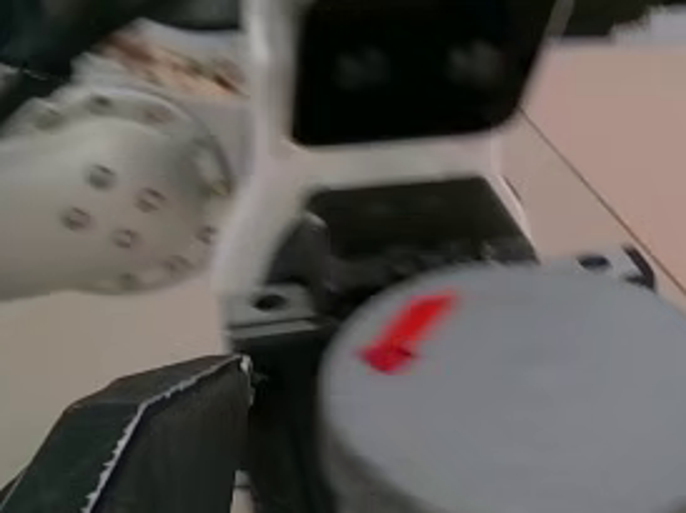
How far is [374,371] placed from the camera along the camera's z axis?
108mm

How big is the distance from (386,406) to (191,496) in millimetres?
25

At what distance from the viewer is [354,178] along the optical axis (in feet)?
0.58

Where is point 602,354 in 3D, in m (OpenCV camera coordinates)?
(0.029, 0.011, 0.110)

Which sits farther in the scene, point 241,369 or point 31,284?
point 31,284

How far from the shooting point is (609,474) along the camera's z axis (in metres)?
0.09

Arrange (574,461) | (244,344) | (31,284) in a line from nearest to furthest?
(574,461) < (244,344) < (31,284)

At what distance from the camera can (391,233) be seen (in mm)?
168

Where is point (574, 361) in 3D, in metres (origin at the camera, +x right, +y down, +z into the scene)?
(0.026, 0.012, 0.109)

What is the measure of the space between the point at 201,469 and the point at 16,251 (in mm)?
169

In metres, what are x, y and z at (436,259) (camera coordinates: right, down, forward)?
(0.016, 0.000, 0.161)

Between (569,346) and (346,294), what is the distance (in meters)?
0.05

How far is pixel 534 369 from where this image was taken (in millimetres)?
108

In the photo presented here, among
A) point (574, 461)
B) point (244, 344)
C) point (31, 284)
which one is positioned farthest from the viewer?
point (31, 284)

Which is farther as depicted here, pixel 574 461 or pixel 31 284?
pixel 31 284

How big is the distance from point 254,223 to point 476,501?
10.3cm

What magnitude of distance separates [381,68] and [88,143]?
10.4 cm

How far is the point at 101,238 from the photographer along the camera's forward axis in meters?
0.24

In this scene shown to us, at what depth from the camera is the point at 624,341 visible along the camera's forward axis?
0.364 ft

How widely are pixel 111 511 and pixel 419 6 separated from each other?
0.301 feet

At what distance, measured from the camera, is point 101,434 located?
0.247 feet

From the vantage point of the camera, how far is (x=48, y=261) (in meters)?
0.25
